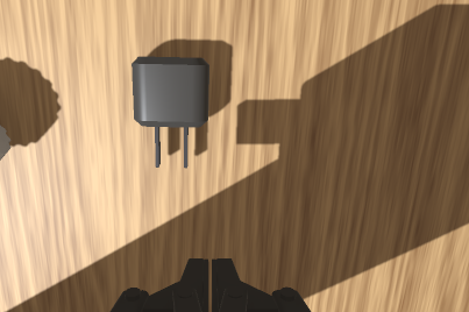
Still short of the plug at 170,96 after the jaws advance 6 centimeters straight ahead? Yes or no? no
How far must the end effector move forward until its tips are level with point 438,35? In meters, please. Looks like 0.057 meters.
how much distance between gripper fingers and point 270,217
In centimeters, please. Point 270,217 is 6.3 centimeters away.
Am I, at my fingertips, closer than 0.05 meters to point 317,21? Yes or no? no
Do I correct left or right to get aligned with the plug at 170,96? I'd say left.
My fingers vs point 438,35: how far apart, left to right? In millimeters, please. 99 millimeters to the right, more or less.
